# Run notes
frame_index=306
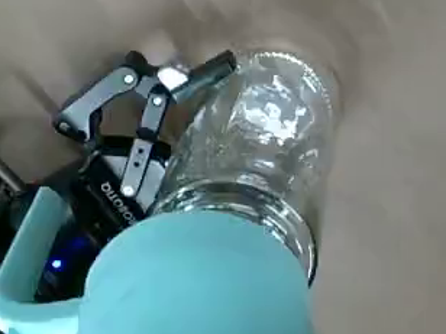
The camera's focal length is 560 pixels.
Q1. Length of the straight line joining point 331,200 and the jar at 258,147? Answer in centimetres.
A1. I'd say 14.5 cm.

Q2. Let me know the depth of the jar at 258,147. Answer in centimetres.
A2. About 23.1 cm.

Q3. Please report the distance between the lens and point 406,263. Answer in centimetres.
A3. Roughly 36.8 cm.

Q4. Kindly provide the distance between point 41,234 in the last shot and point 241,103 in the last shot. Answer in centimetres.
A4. The distance is about 10.7 cm.

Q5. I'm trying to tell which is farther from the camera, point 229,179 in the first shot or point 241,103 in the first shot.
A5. Probably point 241,103 in the first shot.

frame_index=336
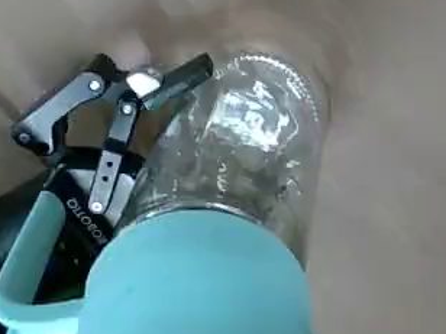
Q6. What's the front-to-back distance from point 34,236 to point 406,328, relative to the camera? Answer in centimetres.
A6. 14.8 cm.

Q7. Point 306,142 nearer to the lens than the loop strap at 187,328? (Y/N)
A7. N

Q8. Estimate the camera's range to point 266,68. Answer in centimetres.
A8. Somewhere near 28.8 cm.

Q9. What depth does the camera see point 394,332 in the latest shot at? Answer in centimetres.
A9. 36.1 cm or so.

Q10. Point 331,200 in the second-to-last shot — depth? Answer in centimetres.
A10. Estimated at 36.1 cm.

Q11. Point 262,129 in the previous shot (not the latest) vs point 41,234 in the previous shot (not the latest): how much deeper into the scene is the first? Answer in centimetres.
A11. About 4.1 cm.

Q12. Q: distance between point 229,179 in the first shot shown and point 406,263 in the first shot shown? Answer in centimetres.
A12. Estimated: 21.6 cm.

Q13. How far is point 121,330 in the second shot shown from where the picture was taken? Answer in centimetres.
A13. About 12.6 cm from the camera.

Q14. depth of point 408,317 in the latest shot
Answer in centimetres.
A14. I'd say 35.4 cm.

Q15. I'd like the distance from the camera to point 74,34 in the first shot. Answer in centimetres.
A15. 34.9 cm, roughly.

